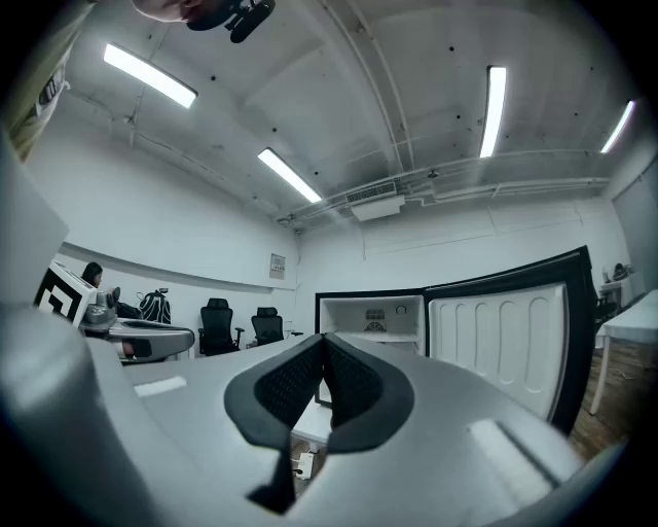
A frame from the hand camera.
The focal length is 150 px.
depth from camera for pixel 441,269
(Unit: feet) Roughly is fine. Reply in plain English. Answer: It's 8ft away.
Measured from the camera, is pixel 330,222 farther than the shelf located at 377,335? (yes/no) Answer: yes
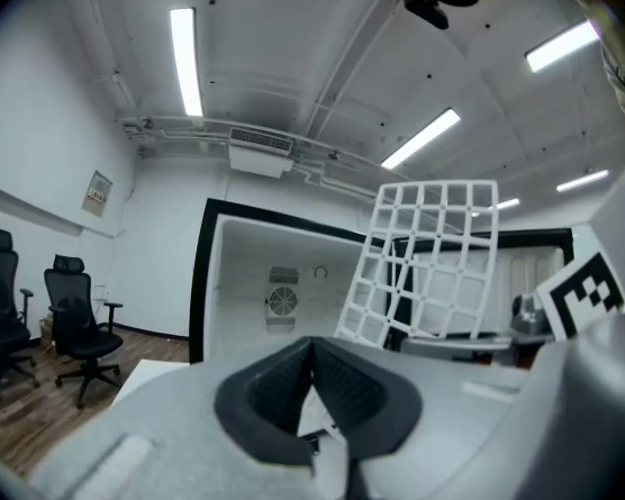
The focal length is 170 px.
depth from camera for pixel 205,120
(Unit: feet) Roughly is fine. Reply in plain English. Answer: It's 5ft away.
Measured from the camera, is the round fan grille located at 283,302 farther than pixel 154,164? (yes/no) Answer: no
